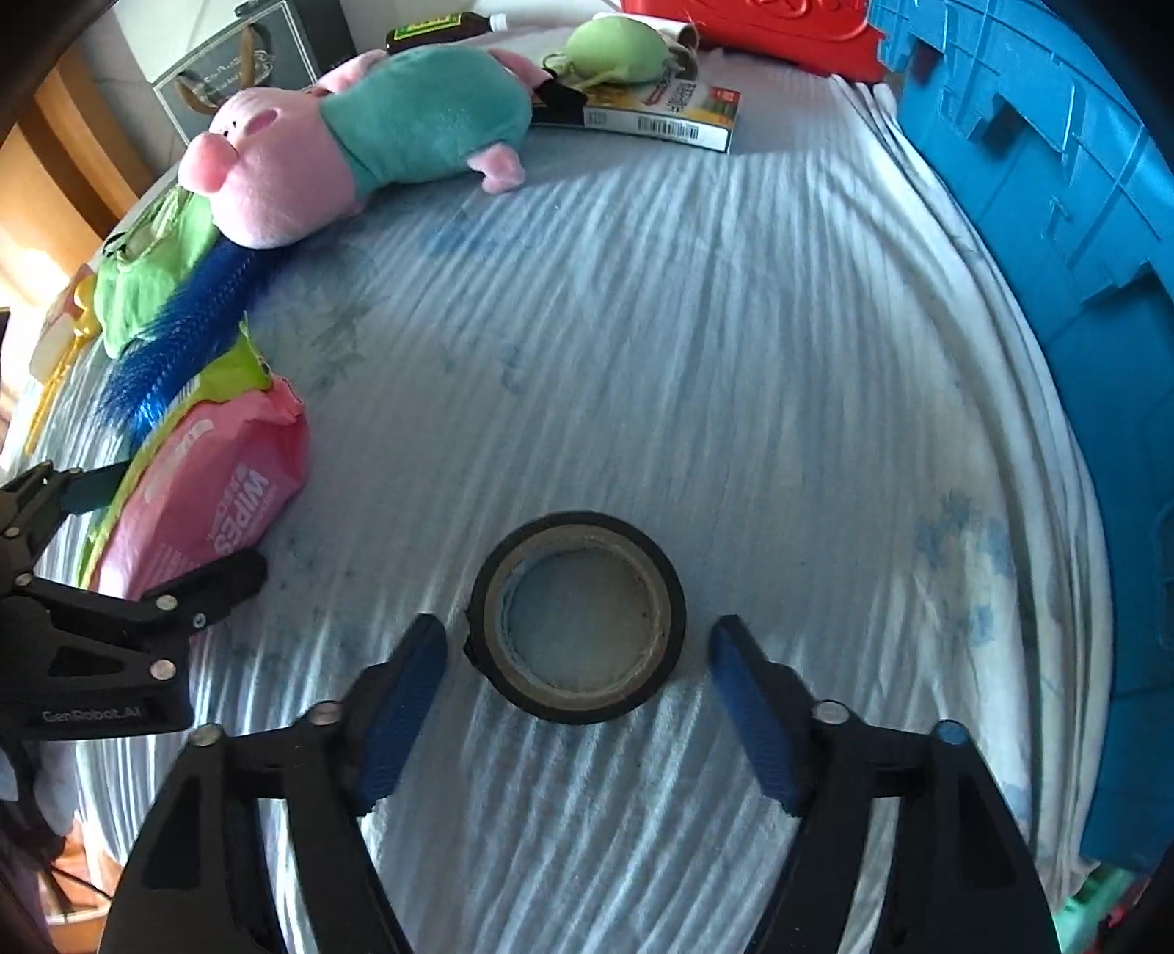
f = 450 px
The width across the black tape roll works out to 53 mm.
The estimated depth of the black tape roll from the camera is 114 mm.
